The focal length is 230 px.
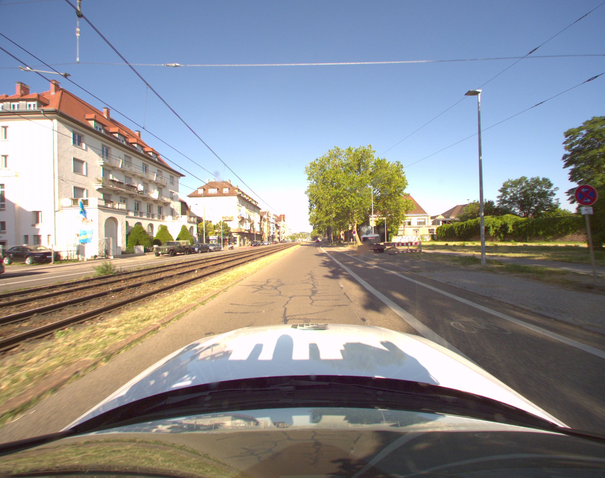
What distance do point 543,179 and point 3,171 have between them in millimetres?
80835

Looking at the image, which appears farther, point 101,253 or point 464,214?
point 464,214

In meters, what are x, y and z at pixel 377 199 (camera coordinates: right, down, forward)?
(12.46, -6.66, 39.77)

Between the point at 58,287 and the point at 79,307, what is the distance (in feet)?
14.0

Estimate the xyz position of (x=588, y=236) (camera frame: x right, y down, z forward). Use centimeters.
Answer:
(2153, -12, 1731)

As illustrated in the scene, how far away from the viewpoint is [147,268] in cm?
1391

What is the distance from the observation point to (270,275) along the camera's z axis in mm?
9842

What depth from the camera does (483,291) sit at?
6.64 metres

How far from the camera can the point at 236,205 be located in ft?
224

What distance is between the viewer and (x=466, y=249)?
20719mm

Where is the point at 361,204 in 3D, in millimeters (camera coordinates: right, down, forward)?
(8377, -5069, 34855)

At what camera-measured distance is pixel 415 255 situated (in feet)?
57.4

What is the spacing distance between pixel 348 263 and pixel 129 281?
11552 millimetres

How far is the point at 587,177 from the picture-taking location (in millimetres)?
33800

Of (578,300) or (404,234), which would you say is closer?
(578,300)

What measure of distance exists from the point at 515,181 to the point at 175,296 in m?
61.0

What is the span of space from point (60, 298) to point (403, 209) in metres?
44.3

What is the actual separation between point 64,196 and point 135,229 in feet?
24.3

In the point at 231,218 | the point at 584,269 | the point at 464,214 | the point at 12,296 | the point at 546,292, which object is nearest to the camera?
the point at 546,292

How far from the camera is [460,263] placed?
12166mm

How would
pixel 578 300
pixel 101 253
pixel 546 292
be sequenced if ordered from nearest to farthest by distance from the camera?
1. pixel 578 300
2. pixel 546 292
3. pixel 101 253

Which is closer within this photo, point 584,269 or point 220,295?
point 220,295

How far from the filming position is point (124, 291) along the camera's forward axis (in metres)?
7.40
